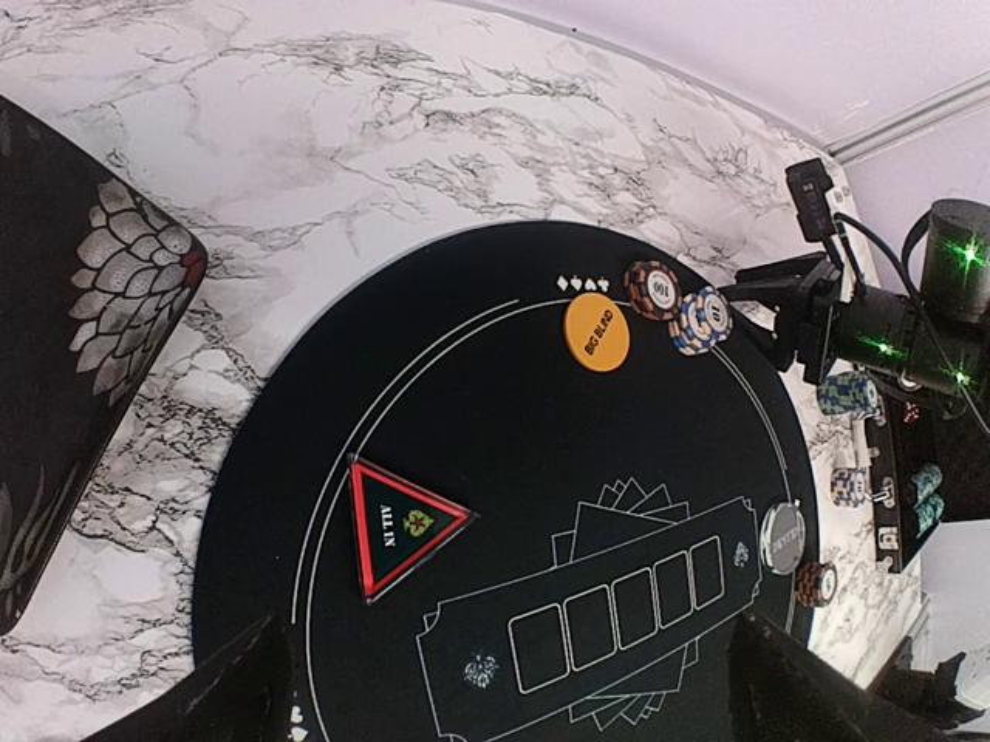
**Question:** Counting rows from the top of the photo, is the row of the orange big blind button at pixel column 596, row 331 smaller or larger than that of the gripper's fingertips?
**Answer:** Smaller

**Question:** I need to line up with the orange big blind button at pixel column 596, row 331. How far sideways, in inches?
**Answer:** Right by 2.1 inches

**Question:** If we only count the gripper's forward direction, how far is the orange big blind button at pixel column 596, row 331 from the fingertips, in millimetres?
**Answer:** 233 millimetres

